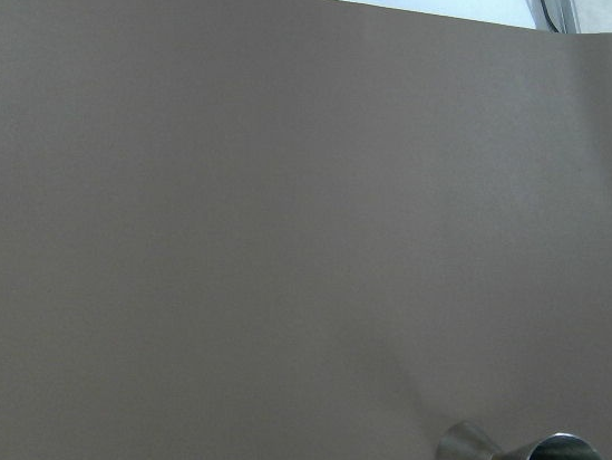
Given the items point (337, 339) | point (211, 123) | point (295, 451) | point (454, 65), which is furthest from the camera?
point (454, 65)

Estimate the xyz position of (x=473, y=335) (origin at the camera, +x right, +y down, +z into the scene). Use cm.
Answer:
(12.4, 7.8, 38.1)

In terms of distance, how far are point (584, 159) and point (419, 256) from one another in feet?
0.576

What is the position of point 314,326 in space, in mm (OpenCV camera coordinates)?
(6, 68, 366)

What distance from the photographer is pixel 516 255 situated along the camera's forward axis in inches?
15.85

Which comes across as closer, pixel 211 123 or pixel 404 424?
pixel 404 424

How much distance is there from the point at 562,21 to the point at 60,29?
51.0 cm

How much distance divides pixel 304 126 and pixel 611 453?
33.3 cm

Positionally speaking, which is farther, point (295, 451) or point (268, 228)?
point (268, 228)

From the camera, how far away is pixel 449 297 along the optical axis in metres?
0.386

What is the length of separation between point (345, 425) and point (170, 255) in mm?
168

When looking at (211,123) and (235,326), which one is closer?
(235,326)

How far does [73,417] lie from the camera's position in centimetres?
32.9

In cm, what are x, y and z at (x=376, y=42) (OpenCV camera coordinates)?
(5.9, -15.7, 43.6)

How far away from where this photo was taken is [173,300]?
357mm

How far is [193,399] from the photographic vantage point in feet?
1.121

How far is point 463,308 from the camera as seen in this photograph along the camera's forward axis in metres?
0.385

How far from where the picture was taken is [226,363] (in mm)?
351

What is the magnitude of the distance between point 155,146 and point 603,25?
0.499 metres

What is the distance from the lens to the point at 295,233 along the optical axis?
382 millimetres

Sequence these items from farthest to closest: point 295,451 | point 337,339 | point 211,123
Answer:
point 211,123, point 337,339, point 295,451

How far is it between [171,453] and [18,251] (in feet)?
0.551

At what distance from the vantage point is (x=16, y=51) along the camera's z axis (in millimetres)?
388
